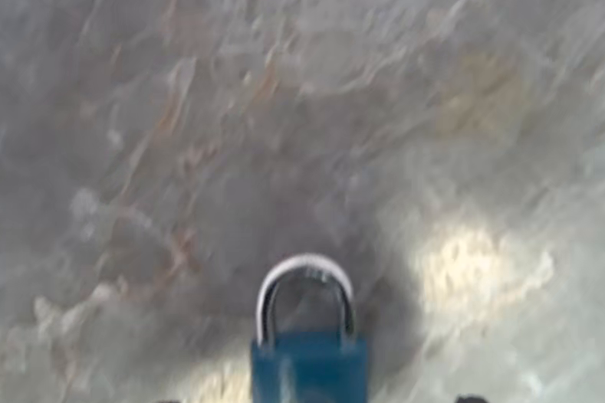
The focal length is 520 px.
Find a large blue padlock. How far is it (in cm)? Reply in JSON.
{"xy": [308, 369], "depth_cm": 10.5}
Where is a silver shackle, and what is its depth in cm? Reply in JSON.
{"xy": [313, 267], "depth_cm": 11.2}
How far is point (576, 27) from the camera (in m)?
0.107
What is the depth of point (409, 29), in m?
0.106
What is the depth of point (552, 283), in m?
0.114
